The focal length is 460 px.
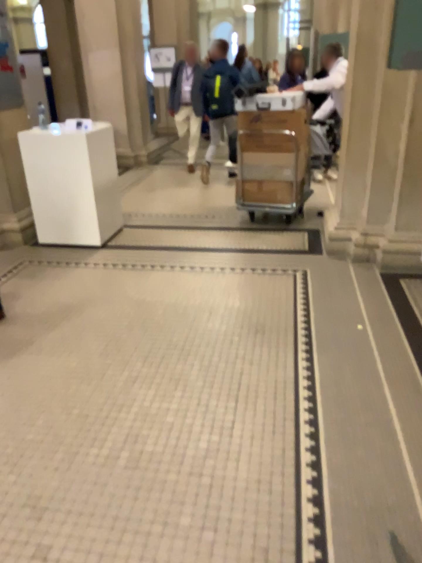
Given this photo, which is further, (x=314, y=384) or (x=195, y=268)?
(x=195, y=268)

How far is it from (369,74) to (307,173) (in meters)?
1.37

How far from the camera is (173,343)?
2.67 meters

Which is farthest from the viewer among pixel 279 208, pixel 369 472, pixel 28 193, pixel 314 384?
pixel 279 208

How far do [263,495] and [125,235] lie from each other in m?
3.18

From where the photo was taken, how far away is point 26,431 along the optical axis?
6.72 ft

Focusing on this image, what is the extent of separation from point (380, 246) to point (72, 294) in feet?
7.56

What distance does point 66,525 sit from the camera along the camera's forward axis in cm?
161

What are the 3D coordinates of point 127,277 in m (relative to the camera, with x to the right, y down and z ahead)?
(-0.65, -0.02, 3.57)

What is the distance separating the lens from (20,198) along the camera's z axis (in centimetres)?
434

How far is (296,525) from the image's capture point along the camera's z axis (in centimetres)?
159

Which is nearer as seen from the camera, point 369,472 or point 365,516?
point 365,516

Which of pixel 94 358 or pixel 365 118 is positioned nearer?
pixel 94 358

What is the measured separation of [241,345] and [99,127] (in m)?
2.54

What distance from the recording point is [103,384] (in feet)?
7.65

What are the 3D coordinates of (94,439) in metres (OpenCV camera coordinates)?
(-0.50, 0.68, 1.99)

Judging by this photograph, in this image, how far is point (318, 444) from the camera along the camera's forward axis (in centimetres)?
192

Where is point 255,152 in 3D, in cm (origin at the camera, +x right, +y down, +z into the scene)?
(40, -119, 433)

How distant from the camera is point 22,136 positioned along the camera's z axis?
386 cm

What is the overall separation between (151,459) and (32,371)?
94cm

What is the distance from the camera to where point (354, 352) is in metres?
2.54

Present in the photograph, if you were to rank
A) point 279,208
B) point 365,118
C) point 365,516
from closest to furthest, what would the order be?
point 365,516 → point 365,118 → point 279,208

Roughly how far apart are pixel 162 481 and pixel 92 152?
294 cm
